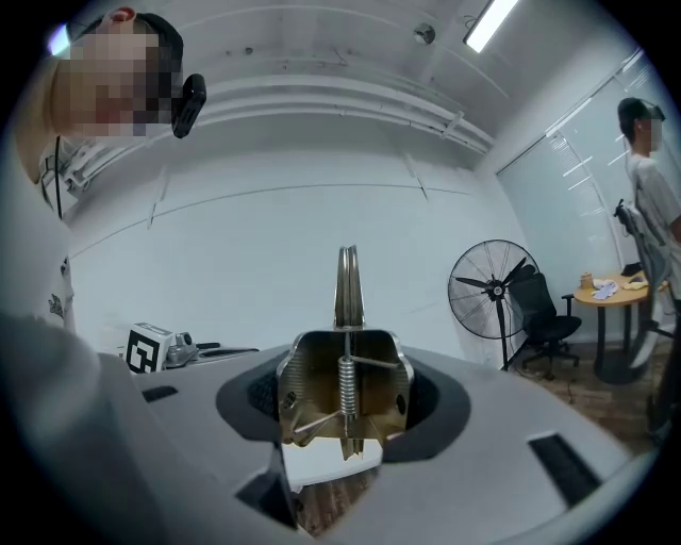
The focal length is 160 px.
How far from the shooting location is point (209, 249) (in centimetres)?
88.1

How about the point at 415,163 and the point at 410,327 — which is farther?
the point at 415,163

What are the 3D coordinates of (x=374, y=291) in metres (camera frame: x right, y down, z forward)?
(0.214, 0.155, 1.074)

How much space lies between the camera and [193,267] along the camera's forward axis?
0.83 metres

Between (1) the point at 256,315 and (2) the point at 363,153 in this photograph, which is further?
(2) the point at 363,153

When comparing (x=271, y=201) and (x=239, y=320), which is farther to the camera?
(x=271, y=201)

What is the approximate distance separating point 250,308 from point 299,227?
610 millimetres

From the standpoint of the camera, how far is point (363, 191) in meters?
1.27

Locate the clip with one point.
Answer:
(344, 396)

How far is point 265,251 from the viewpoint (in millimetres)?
970

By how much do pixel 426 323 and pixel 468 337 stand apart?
0.55 metres

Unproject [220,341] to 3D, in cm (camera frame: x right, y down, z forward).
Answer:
(-72.8, 43.6, 77.9)

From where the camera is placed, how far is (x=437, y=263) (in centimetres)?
126.2

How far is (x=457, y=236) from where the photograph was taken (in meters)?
1.41

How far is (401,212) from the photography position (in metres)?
1.31

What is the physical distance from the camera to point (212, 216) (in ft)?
3.06

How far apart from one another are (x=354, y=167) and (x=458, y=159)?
6.577 feet

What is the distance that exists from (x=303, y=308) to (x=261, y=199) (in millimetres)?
831
